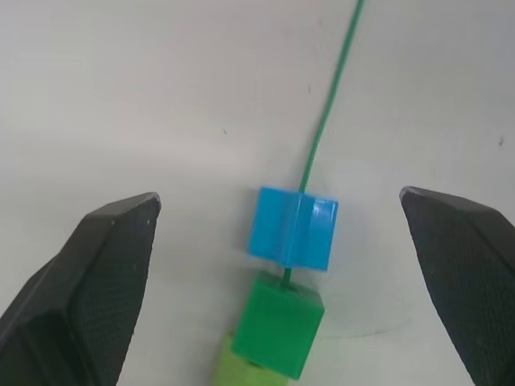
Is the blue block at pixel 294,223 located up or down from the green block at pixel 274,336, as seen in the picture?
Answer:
up
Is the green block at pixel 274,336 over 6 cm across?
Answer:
no
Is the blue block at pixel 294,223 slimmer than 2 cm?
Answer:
no
